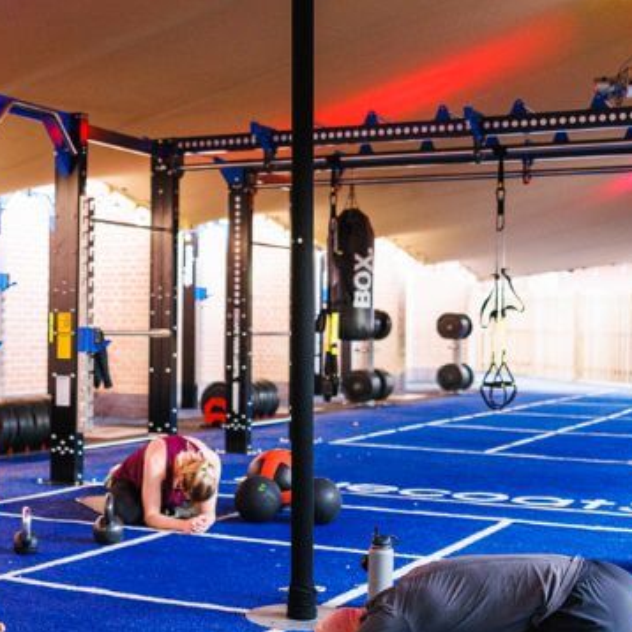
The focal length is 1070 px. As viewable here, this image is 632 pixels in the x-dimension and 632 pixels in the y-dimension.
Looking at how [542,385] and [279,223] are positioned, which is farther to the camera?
[542,385]

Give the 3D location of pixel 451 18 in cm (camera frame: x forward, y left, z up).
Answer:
(877, -112, 246)

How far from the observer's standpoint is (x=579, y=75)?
11.7 metres

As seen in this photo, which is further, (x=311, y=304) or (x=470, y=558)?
(x=311, y=304)

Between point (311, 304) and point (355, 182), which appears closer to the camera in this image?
point (311, 304)

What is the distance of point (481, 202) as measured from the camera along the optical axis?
52.7ft

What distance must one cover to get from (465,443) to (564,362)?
13417 millimetres

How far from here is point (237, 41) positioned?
26.7 ft

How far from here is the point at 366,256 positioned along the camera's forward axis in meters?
9.05

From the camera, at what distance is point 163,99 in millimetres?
9264

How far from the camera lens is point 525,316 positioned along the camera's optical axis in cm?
2395

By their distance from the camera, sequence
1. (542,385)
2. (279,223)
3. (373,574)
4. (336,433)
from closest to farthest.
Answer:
(373,574)
(336,433)
(279,223)
(542,385)

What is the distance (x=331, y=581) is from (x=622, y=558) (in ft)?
5.37

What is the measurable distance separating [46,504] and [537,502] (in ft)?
11.0

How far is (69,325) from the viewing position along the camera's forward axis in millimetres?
8232

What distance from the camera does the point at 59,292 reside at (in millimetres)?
8285

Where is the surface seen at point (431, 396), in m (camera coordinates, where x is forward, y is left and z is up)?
(18.50, -2.01, -1.39)

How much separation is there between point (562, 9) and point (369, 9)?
7.96 ft

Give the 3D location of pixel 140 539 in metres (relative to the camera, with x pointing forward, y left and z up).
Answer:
(6.13, 1.00, -1.27)

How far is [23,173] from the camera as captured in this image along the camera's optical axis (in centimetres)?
1044

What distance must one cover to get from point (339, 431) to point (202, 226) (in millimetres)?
3667

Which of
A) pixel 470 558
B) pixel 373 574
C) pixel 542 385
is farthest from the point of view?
pixel 542 385

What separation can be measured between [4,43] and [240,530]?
371 centimetres
